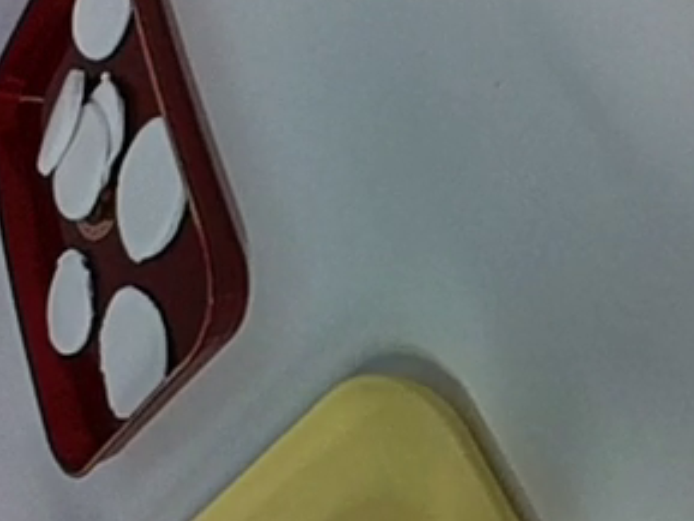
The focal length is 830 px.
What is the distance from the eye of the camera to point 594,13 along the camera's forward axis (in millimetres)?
195

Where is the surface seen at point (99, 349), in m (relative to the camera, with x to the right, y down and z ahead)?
(-0.115, 0.040, 0.370)

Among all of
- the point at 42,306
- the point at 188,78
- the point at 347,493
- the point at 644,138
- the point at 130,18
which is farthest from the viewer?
the point at 42,306

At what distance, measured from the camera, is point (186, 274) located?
31.9 centimetres

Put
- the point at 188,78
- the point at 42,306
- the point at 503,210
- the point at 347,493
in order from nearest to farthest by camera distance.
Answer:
the point at 503,210
the point at 347,493
the point at 188,78
the point at 42,306

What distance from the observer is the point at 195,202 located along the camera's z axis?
287 mm

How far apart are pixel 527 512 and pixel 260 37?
7.39 inches

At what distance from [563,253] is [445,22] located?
78 millimetres

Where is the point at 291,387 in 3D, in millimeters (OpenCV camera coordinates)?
(-19, 42, 276)

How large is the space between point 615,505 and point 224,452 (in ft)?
0.531

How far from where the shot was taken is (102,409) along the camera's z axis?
0.371 metres

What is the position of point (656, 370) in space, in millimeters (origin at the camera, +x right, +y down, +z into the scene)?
(72, 26, 182)

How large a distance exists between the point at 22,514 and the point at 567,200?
0.399 meters

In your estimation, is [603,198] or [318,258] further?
[318,258]

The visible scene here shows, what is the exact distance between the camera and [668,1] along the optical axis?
0.593 ft

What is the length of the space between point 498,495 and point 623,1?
0.132 meters

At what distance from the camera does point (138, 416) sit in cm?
31.6

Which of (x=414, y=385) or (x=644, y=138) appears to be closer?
(x=644, y=138)

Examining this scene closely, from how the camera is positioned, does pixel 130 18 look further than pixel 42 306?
No

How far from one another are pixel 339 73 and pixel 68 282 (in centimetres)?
19.4

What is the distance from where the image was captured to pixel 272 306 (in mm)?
283

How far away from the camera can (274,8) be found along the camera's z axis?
288mm

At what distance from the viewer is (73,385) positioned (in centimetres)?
38.6
